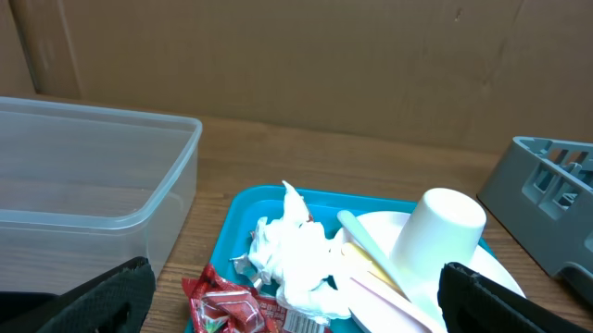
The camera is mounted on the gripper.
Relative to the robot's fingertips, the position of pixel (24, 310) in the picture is lower.
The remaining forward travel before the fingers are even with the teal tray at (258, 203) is 25.5 cm.
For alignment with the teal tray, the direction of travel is left.
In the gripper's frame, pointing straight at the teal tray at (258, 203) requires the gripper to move down.
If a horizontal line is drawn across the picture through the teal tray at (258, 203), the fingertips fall below it.
